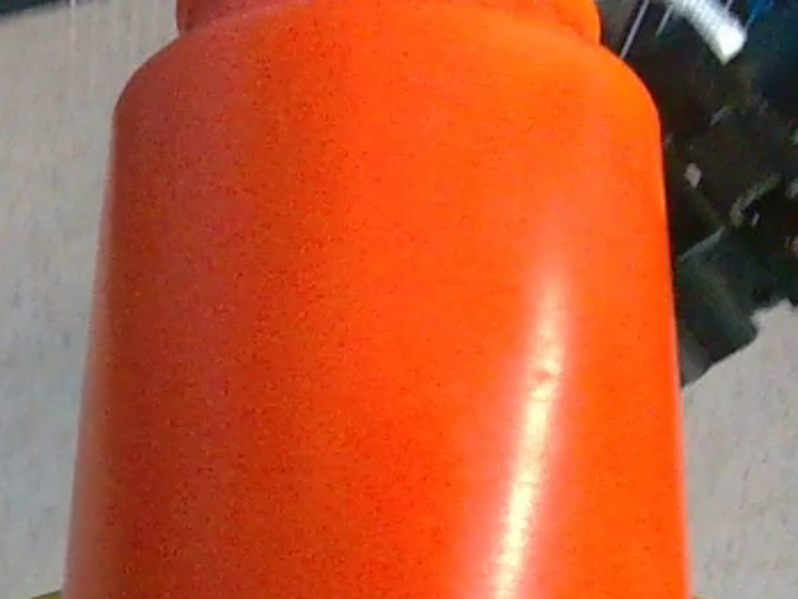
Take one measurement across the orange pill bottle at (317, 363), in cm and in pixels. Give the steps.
True size ~ 4.6 cm
Endpoints: (90, 363), (677, 363)
Size in pixels = 677 - 90 = 587 px
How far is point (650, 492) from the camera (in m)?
0.064
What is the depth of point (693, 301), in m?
0.173
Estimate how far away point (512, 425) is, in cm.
5.8
